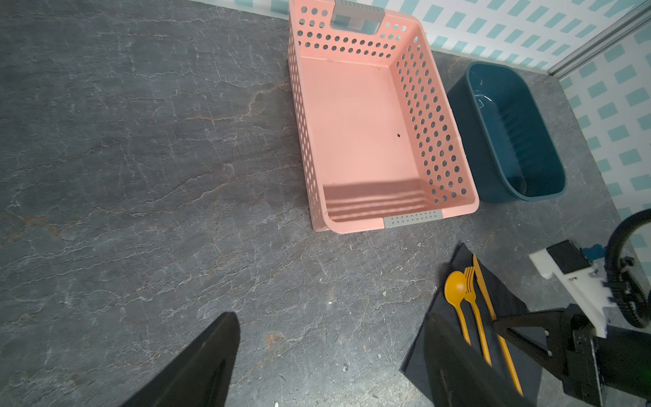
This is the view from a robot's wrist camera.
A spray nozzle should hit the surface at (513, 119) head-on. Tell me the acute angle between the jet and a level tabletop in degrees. 5
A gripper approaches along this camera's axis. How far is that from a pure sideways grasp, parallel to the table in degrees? 67
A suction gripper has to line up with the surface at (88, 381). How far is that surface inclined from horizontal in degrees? 0
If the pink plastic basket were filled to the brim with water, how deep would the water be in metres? 0.08
